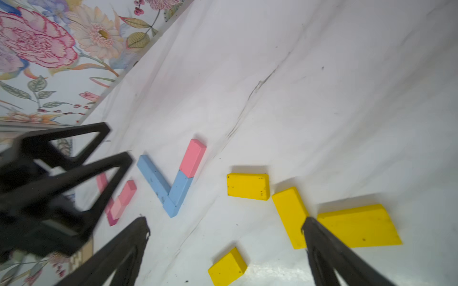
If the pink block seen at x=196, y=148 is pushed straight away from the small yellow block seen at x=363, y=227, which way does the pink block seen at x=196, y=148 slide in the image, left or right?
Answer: left
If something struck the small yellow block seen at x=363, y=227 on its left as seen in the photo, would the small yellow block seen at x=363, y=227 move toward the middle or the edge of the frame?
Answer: the edge
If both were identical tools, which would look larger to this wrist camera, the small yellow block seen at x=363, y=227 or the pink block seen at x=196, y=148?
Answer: the small yellow block
